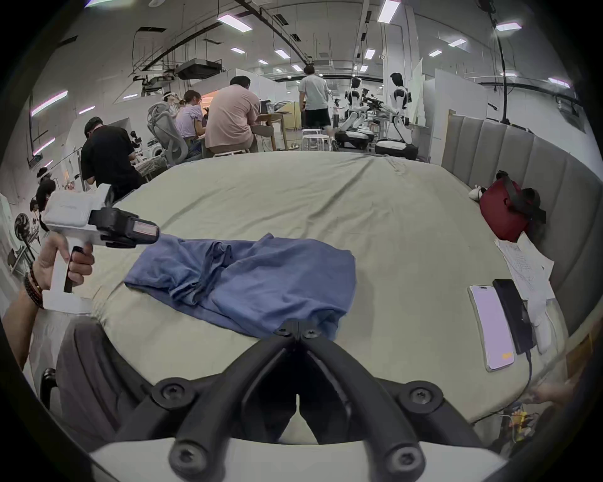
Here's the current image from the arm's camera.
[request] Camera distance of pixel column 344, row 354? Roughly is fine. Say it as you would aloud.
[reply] Seven centimetres
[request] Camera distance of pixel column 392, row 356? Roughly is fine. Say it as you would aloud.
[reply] Seventeen centimetres
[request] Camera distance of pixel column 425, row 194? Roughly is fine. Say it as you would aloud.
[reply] Forty-nine centimetres
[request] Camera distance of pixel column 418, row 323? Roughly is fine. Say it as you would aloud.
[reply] Nineteen centimetres
